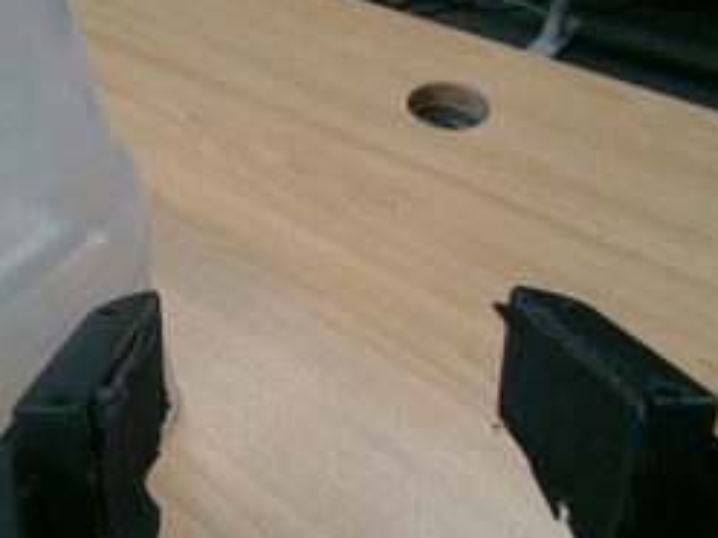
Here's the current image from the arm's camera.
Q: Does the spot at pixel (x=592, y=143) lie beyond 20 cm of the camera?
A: Yes.
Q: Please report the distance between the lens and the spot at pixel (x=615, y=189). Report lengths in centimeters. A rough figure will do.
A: 35
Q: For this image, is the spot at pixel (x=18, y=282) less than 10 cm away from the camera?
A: No.
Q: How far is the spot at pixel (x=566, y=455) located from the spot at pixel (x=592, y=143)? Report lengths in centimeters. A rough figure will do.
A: 33
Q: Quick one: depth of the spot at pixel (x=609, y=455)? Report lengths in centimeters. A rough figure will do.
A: 8
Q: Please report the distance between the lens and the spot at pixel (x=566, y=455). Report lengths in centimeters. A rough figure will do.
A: 8
